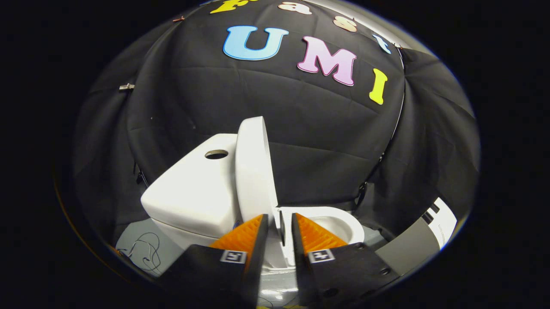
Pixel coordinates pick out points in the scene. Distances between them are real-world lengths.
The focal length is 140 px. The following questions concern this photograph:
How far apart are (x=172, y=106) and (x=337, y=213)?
997 millimetres

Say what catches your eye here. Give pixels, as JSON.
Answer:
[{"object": "thin wire", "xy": [159, 250]}, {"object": "toilet seat", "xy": [283, 234]}, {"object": "tank", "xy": [193, 189]}]

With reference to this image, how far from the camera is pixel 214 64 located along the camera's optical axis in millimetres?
460

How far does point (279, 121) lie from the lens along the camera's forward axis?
678 mm

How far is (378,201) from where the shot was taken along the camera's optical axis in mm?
976

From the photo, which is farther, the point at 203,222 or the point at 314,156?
the point at 314,156

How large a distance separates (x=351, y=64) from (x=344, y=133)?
0.52 meters

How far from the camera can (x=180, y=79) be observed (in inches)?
17.76

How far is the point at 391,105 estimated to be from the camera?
2.388 feet

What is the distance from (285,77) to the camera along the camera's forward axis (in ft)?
1.85

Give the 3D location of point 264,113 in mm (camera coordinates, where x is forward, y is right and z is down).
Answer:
(641, -71, -260)

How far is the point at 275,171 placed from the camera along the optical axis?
820 millimetres

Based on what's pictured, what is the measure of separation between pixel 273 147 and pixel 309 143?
0.678 ft

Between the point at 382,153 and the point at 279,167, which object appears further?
the point at 382,153

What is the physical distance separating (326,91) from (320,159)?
0.46 m

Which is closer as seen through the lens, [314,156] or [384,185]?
[314,156]

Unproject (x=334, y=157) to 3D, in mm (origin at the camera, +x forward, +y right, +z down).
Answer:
(854, 360, -21)

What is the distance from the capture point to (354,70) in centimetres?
57.0
